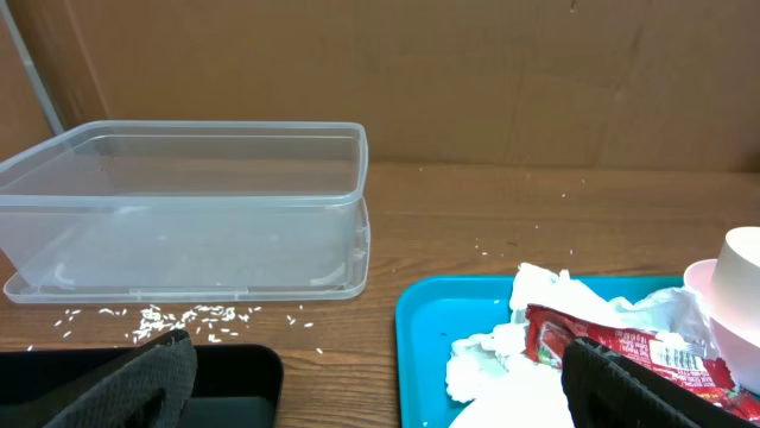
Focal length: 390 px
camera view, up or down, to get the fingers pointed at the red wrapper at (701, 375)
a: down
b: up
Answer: a
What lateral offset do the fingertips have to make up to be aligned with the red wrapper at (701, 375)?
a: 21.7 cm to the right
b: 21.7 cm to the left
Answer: a
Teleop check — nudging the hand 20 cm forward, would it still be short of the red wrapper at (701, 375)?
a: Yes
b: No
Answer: b
